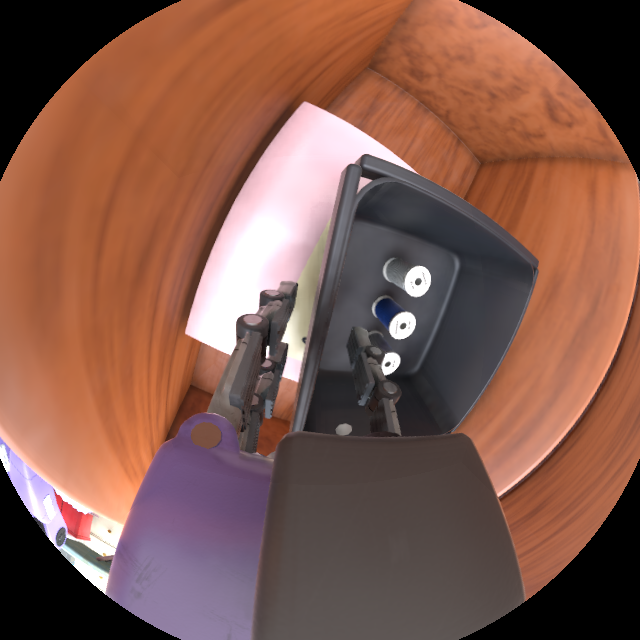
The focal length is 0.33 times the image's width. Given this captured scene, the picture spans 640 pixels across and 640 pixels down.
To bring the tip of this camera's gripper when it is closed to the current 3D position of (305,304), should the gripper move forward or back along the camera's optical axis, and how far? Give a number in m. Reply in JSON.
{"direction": "forward", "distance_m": 0.074}

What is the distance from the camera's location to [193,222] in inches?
5.42

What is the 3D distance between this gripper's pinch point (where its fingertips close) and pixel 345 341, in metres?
0.102

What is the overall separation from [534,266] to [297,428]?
265mm

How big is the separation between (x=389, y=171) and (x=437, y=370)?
25.4cm

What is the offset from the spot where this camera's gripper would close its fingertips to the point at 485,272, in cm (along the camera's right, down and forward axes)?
(19.1, -7.3, 3.3)

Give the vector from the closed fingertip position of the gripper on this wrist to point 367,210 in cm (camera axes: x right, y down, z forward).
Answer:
(4.0, -11.2, 0.7)

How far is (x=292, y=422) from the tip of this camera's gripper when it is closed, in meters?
0.070

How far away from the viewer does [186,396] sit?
0.441 metres

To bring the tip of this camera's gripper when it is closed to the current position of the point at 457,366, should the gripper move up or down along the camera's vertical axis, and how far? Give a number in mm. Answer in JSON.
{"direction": "down", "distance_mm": 40}

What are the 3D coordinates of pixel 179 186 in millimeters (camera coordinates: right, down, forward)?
(-85, -81, 89)

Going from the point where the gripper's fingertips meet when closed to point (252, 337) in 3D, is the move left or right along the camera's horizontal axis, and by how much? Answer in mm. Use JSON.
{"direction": "left", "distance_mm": 27}

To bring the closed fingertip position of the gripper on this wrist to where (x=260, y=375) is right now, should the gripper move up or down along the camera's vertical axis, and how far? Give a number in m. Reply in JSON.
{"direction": "down", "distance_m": 0.021}

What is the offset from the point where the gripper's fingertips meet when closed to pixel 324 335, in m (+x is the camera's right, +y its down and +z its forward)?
(0.002, -0.009, -0.034)

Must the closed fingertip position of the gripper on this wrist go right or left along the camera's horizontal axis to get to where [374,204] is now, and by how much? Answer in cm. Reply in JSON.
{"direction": "right", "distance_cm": 4.1}

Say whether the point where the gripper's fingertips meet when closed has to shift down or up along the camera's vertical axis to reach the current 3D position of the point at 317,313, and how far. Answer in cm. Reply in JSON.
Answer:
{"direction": "up", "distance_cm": 2.2}

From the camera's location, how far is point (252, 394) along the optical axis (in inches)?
2.88

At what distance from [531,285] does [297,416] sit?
0.816 feet

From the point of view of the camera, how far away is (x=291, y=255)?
20.3cm

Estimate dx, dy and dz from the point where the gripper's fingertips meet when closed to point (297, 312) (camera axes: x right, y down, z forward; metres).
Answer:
(-0.025, -0.026, 0.077)
